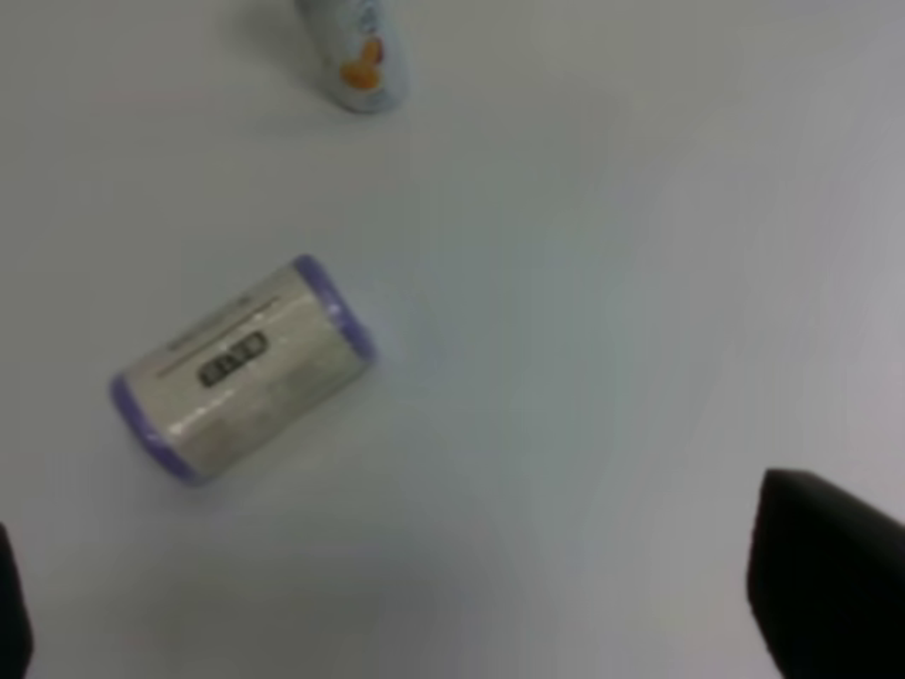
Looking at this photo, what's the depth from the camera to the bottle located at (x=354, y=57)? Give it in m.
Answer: 0.495 m from the camera.
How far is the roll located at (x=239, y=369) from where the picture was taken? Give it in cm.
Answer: Roughly 40.2 cm.
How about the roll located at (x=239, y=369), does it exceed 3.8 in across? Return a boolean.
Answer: false
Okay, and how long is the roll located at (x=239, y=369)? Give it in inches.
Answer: My estimate is 4.5 in.
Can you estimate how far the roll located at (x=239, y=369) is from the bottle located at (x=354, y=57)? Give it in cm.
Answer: My estimate is 20.3 cm.
